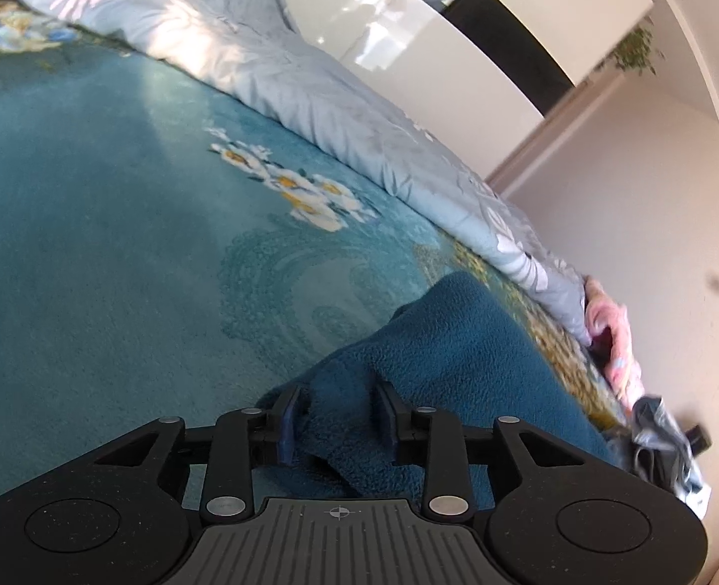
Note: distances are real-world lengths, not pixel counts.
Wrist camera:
How much is the distance from the point at [383, 12] to the point at [257, 207]? Roughly is fine.
166 centimetres
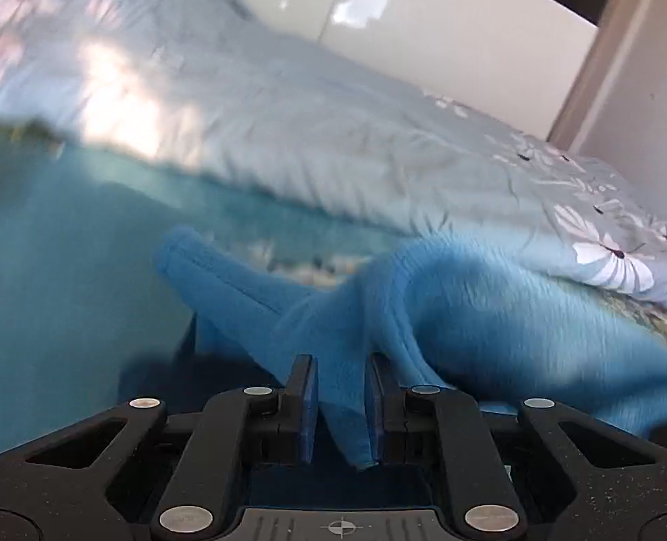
How much is the distance from the point at [318, 71] to the point at [221, 78]? Roughly is fine.
41 centimetres
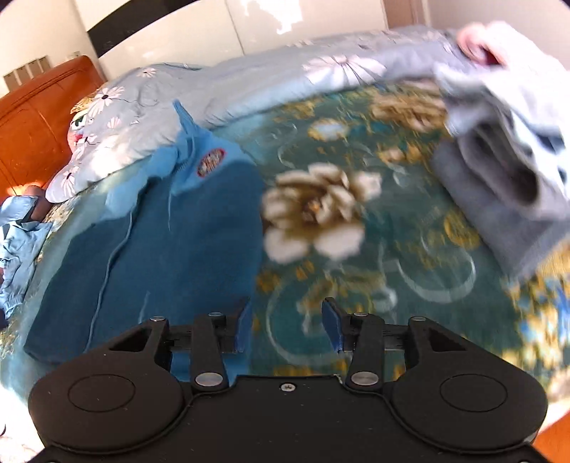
How much is the distance from the point at [304, 56] to the point at [81, 252]? Roughly is fine.
78 centimetres
